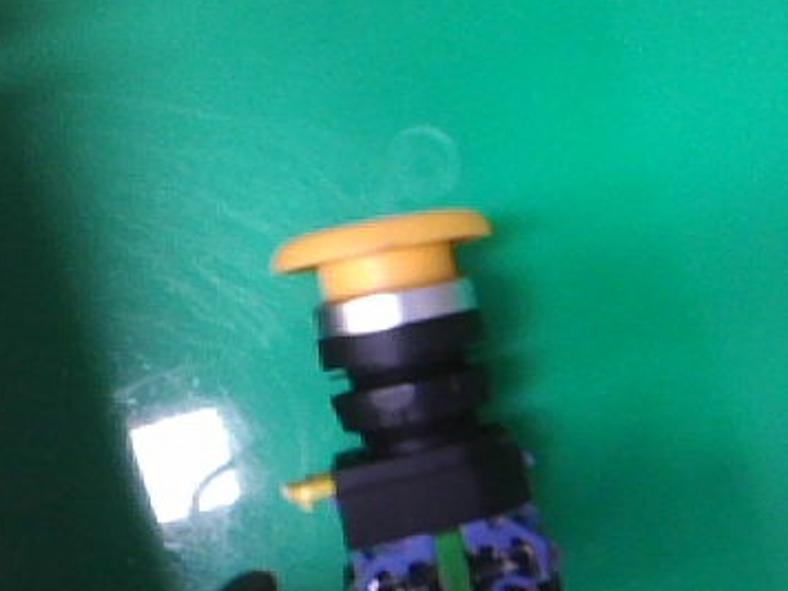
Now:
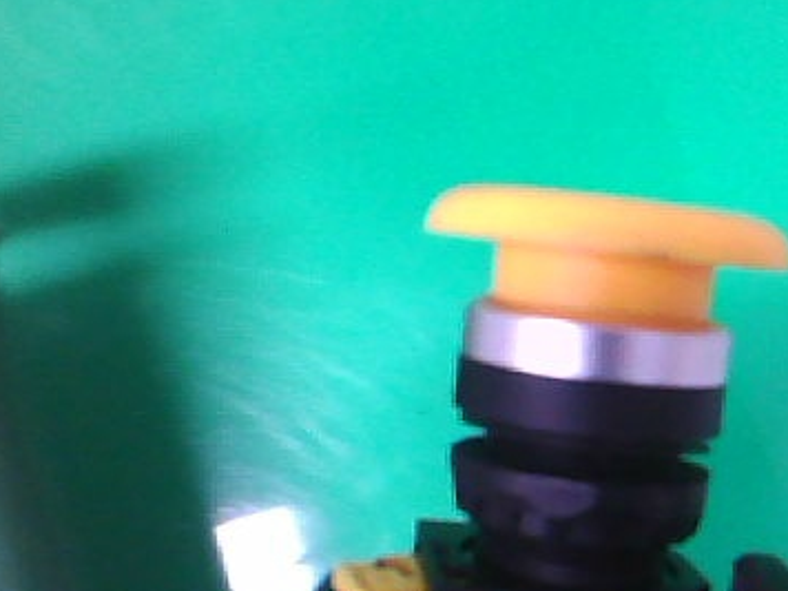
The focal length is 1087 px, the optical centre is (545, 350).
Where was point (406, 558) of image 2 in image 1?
moved
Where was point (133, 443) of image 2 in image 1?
[12, 284]
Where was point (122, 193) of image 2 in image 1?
out of view
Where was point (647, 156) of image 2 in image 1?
out of view
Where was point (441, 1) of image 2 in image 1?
out of view
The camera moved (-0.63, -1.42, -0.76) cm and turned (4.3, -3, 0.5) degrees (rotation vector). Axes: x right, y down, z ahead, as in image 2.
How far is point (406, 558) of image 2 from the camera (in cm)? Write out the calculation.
Same point in image 1: it moved, so can't triangulate
Estimated depth: about 11.2 cm
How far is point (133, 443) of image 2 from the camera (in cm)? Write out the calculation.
Same point in image 1: (12, 284)
Lens distortion: small
Without the rotation = (12, 284) rotated by (-4.3, 3, -0.5) degrees = (81, 371)
Shift in y = 371 - 443 = -72 px
Pixels from centre = 371 - 350 = 21 px
Depth = (focal length * move down - pixels from centre * move ahead) / shift = (1087 * (-1.42) - 21 * (-0.76)) / (-72) = (-1543.54 - (-15.96)) / (-72) = -1527.58 / (-72) = 21.2 cm
